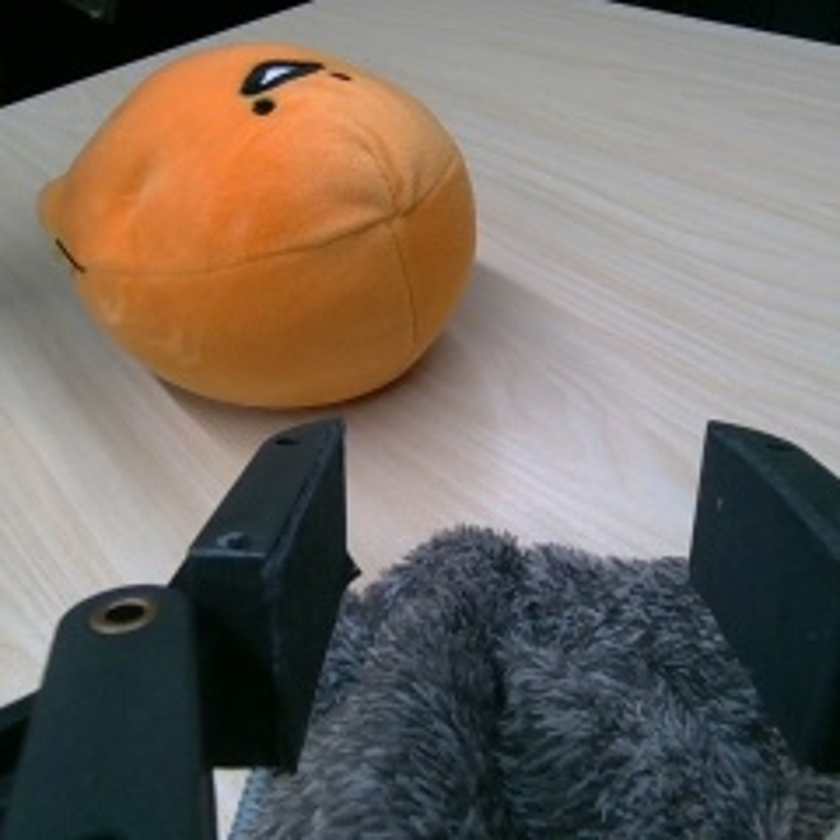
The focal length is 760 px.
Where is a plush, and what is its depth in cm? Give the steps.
Pixel: (267, 225)
Endpoints: (131, 98), (417, 356)
Size in pixels = √((417 - 131)² + (356 - 98)²) = 385 px
Actual size ≈ 11.2 cm
Distance = focal length × actual size / size in pixels = 760 × 11.2 / 385 = 22.1 cm
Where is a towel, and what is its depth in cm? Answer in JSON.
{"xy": [530, 698], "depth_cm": 13.5}
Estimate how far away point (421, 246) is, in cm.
21.8
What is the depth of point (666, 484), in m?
0.227
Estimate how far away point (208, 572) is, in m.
0.070
